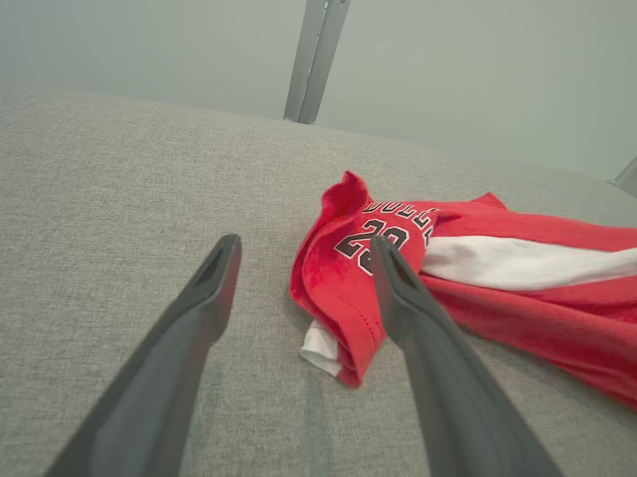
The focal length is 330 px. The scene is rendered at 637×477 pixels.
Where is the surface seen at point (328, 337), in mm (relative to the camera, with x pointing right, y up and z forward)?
(5, -48, 159)

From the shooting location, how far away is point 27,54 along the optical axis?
0.48 m

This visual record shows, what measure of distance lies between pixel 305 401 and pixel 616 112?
3.564ft

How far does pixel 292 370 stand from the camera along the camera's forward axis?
15.5 cm

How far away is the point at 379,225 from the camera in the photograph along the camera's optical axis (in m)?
0.19

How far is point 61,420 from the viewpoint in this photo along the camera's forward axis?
0.12m

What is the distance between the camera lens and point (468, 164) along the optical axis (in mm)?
406

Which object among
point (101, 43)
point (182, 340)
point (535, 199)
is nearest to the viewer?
point (182, 340)

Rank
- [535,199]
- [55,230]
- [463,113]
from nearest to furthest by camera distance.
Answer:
[55,230], [535,199], [463,113]

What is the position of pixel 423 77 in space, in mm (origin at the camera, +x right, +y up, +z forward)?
(218, 335, 671)

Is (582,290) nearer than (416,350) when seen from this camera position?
No

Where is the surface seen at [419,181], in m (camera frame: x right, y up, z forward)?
(0.099, 0.056, 0.323)

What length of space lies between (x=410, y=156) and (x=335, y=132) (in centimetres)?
9.1

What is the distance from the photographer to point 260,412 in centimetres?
13.9

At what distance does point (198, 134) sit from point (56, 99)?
14.6 centimetres

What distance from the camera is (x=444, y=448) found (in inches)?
2.45

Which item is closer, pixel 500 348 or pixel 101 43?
pixel 500 348

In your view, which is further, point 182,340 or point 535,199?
point 535,199

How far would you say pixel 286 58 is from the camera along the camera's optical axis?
0.59 metres

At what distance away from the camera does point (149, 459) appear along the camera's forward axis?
0.176 ft

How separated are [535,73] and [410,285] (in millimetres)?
853

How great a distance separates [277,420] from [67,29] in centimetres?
67.0
